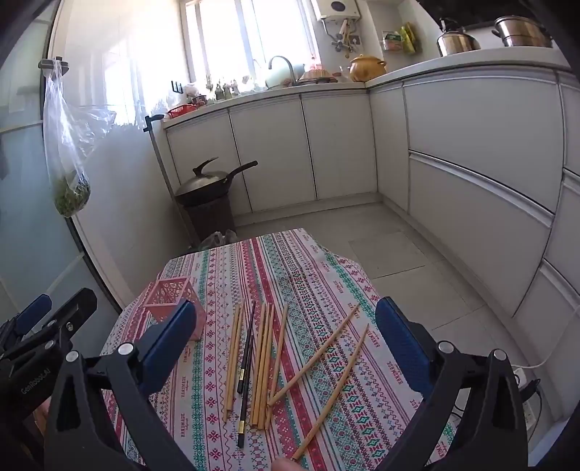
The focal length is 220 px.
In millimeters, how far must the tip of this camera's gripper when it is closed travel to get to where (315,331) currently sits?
250

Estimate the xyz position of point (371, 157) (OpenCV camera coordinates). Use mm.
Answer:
(512, -500, 1222)

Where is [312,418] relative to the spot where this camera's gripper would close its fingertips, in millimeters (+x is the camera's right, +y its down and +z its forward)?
(32, 191, 86)

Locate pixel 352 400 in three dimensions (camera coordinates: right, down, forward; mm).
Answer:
(86, 209, 226)

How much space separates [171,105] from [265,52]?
89.8 centimetres

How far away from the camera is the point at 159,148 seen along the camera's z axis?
1.016 m

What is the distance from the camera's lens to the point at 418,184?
0.839 metres

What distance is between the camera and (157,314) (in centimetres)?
32.4

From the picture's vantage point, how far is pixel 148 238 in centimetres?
85.3

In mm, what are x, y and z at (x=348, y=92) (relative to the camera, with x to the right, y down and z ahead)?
(350, -834, 1033)

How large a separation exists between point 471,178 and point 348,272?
516 mm

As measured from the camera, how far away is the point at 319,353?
299 millimetres

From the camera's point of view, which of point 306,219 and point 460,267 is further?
point 306,219

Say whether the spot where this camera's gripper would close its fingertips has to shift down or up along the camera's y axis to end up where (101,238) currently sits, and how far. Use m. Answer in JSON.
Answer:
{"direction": "up", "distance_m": 0.040}

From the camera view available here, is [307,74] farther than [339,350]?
Yes

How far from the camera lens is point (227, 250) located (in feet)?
2.066

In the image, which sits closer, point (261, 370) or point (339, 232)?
point (261, 370)

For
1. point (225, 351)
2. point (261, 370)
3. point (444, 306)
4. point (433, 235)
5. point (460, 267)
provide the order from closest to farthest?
point (261, 370) → point (225, 351) → point (444, 306) → point (460, 267) → point (433, 235)

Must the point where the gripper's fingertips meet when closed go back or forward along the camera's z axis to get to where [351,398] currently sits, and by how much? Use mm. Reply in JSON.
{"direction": "forward", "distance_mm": 100}

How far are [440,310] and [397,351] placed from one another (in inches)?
27.61

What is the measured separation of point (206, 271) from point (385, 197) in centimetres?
115.7

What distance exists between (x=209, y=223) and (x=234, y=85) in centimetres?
122.6

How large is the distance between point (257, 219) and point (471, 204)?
1.157 metres

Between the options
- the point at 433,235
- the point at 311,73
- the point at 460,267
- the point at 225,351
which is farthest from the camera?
the point at 311,73

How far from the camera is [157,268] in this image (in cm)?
89.6

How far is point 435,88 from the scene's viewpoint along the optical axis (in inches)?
20.04

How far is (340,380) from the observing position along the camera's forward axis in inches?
9.97
